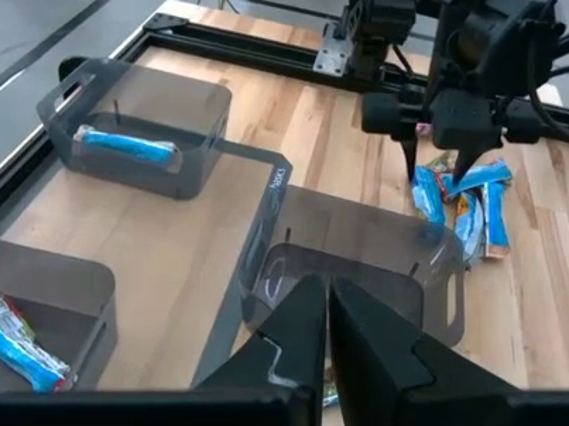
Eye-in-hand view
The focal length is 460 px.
**Measure how far point (x=466, y=117) and point (x=105, y=59) are from each other. In inches, please.**
17.6 in

**Is it point (x=74, y=251) or point (x=105, y=59) that's closer to the camera?**
point (x=74, y=251)

**As seen in the photo, which lies farther from the camera: point (x=6, y=57) or point (x=489, y=250)?**
point (x=6, y=57)

